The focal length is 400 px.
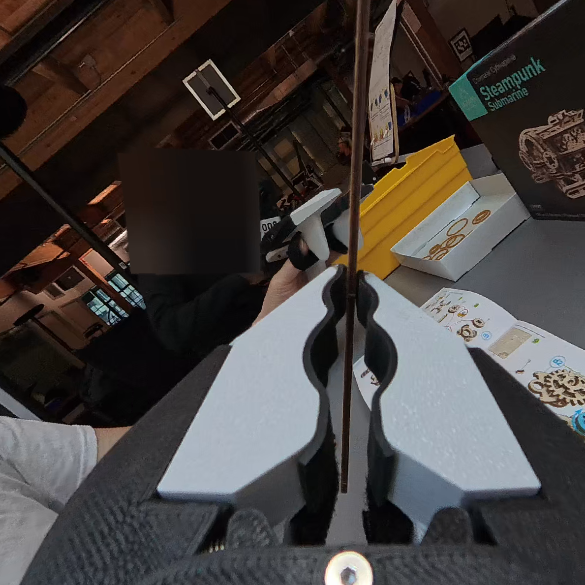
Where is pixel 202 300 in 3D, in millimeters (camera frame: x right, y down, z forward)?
(-206, 27, 1027)

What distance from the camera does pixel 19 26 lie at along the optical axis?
3949 mm

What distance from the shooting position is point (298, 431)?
2.91 inches

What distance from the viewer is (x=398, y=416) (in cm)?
7.4

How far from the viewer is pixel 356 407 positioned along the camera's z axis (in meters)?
0.38

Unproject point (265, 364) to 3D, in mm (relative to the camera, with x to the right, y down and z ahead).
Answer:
(-5, 17, 92)

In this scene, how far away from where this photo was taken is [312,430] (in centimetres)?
7.4

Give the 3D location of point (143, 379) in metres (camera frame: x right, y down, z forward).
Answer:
(-0.487, 0.307, 1.460)

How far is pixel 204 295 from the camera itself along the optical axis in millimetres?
1039

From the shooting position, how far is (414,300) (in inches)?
18.81

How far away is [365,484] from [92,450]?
13.67 inches

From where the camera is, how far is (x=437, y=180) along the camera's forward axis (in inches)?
23.27

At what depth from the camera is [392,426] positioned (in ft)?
0.24
